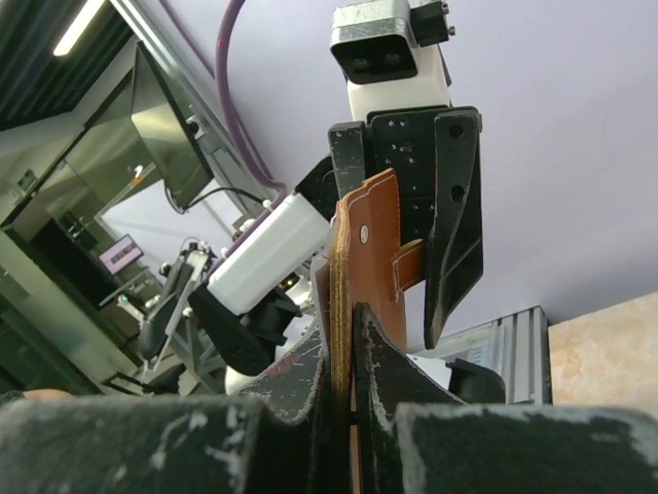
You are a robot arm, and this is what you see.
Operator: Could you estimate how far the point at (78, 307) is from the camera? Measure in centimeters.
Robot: 462.1 centimeters
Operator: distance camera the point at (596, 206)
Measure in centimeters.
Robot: 62.2 centimeters
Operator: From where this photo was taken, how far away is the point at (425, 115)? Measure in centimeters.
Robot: 24.8 centimeters
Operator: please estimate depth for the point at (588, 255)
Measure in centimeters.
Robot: 66.1 centimeters
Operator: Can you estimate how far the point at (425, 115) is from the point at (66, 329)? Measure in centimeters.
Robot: 528.5 centimeters
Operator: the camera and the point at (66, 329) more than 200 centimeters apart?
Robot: yes
